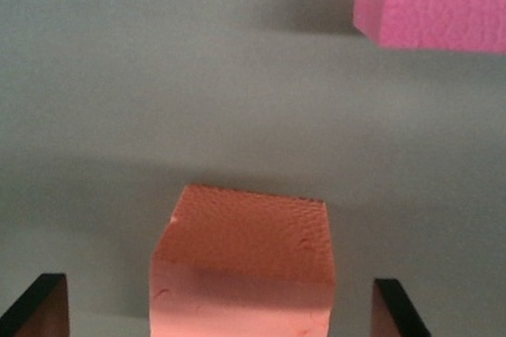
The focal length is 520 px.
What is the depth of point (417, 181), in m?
0.213
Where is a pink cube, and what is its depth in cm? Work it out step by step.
Location: (241, 289)
Edges: (150, 294), (328, 317)
Apparent size = √((328 - 150)² + (317 - 294)²) = 179 px
Physical size ≈ 5.8 cm
Depth = focal length × physical size / apparent size = 520 × 5.8 / 179 = 16.8 cm
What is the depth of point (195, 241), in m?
0.178
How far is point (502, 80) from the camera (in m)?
0.199
